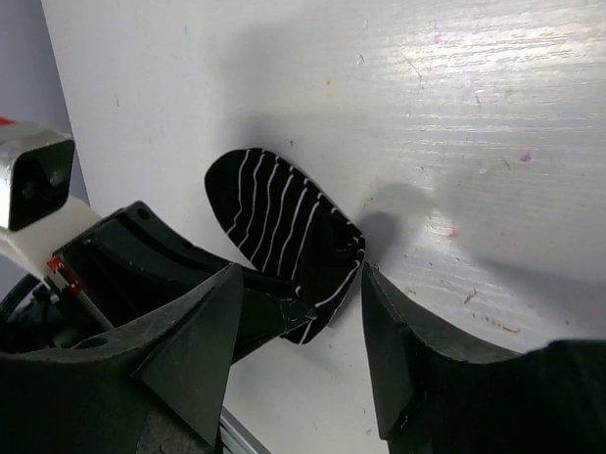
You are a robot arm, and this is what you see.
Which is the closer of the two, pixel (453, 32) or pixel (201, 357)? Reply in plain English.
Pixel (201, 357), by the look of it.
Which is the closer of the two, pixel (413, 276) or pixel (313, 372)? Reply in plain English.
Pixel (413, 276), by the look of it.
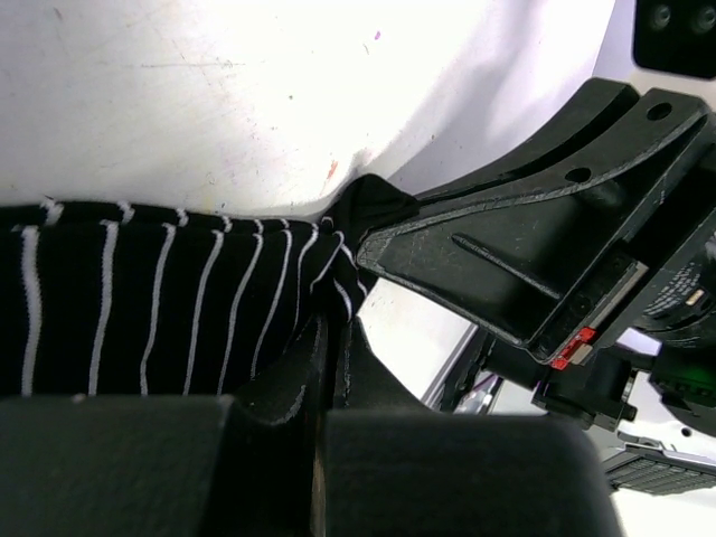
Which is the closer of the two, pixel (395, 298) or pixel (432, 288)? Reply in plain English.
Pixel (432, 288), by the look of it.
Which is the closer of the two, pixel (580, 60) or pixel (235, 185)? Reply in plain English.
Pixel (235, 185), by the look of it.
